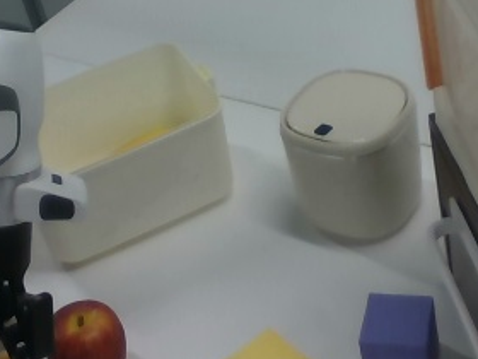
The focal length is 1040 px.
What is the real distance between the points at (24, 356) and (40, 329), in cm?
2.9
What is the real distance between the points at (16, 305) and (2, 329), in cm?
2.5
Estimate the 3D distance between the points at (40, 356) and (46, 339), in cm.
1.6
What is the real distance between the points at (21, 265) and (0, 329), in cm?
6.0
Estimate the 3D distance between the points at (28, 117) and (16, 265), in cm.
14.2
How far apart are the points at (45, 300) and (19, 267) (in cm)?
3.8
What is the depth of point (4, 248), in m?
0.929
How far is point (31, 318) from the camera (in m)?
0.925
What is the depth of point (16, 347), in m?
0.945
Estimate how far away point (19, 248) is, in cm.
94.3
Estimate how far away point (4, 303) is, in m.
0.945
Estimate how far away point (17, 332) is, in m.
0.955
